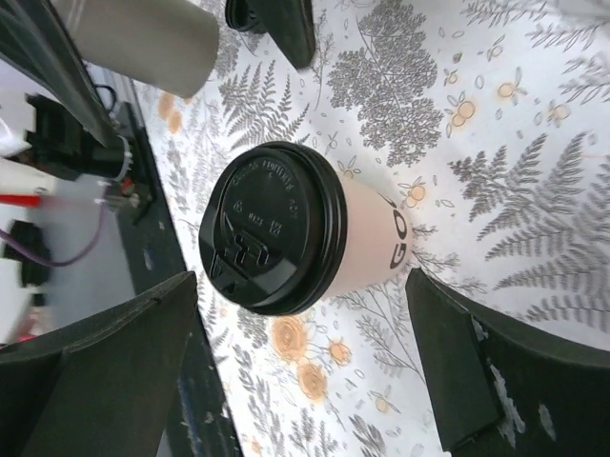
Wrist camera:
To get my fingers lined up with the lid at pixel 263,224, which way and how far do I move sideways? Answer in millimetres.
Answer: Something like 19 mm to the left.
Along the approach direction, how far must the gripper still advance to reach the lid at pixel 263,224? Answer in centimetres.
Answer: Looks like 3.8 cm.
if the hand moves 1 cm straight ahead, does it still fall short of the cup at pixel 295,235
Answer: yes
